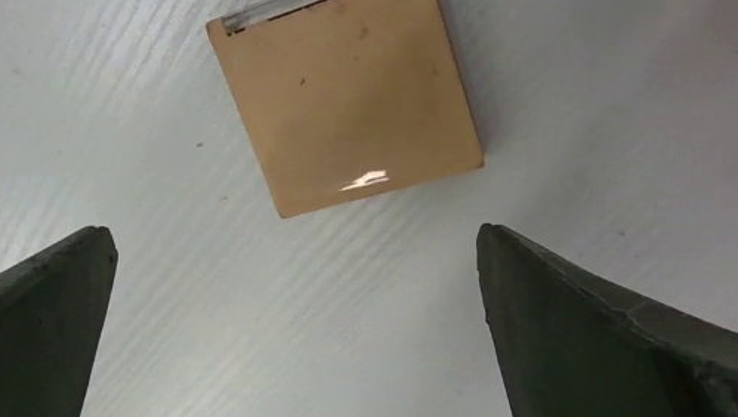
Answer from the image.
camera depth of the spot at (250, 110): 19.3 cm.
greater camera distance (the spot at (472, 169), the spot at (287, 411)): The spot at (287, 411).
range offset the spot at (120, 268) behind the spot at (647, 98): 4.4 cm.
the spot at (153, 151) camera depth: 21.4 cm.
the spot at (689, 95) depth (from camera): 19.0 cm.
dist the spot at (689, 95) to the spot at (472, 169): 6.4 cm.
